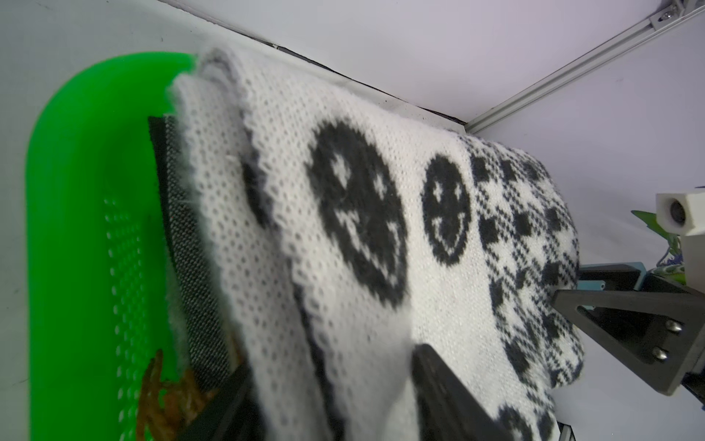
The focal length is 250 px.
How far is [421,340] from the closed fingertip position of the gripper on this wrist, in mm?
35

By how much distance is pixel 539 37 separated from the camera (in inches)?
15.83

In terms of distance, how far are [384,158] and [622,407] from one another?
2.639 ft

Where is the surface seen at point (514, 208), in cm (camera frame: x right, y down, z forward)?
(12.9, -0.6, 19.2)

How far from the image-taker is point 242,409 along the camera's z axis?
6.5 cm

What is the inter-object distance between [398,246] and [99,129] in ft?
0.433

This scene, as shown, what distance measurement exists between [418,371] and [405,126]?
10.1cm

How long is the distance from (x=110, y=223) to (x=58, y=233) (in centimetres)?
2.5

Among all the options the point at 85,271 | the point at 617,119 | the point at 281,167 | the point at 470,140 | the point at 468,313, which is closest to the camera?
the point at 281,167

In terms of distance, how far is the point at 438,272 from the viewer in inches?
5.04

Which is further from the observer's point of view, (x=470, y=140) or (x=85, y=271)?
(x=470, y=140)

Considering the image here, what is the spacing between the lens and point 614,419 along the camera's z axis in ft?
1.735

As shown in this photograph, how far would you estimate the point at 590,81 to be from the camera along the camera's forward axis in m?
0.519

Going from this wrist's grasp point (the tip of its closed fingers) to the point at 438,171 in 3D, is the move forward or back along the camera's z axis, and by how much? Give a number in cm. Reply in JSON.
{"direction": "forward", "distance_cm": 4.3}

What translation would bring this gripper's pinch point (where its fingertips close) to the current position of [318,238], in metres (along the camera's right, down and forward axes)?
(-0.009, -0.045, -0.027)

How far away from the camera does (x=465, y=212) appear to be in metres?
0.155

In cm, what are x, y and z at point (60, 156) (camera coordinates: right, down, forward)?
(-10.8, -2.1, 9.2)

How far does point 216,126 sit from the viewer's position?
0.065m

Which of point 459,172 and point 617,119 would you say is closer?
point 459,172

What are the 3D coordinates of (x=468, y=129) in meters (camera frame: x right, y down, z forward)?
(0.324, -0.220, 0.665)

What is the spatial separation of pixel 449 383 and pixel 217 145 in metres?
0.088

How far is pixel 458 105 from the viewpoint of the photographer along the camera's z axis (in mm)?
552

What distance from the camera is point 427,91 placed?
0.462 metres

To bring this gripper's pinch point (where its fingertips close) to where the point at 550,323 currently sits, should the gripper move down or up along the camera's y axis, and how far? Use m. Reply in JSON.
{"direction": "down", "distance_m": 0.033}

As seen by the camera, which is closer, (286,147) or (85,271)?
(286,147)

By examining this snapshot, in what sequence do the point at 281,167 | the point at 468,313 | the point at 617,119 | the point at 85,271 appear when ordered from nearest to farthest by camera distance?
the point at 281,167
the point at 85,271
the point at 468,313
the point at 617,119

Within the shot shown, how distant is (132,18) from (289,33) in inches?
5.81
